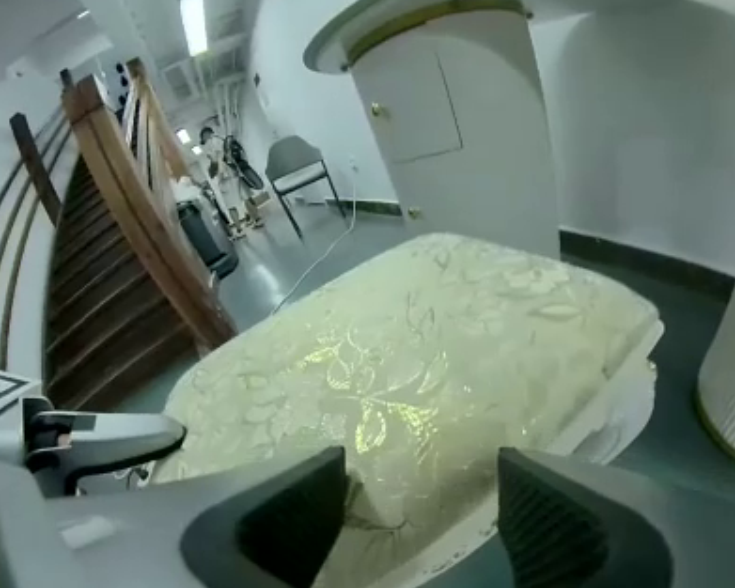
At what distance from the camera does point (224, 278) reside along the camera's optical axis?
249.7 cm

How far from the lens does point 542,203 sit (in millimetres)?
505

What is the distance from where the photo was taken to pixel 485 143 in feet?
1.55

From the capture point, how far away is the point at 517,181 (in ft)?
1.61

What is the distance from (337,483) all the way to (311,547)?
0.03 meters

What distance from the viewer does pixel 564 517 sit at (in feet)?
0.17

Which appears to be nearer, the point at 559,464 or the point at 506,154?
the point at 559,464

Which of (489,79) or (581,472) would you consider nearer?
(581,472)

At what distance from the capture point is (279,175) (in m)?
2.20

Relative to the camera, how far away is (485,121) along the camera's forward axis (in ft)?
1.47

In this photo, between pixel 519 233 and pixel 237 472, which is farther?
pixel 519 233

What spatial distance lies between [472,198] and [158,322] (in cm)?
196.5

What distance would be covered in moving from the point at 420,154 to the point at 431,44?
0.22 m

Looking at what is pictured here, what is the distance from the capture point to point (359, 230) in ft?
6.99

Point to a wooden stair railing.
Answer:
[134, 224]

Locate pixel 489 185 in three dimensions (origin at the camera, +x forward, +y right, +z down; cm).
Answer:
(52.0, 24.0, -22.3)

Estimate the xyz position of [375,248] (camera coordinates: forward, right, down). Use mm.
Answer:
(1680, 41, -267)

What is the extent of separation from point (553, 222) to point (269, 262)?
2.16 metres
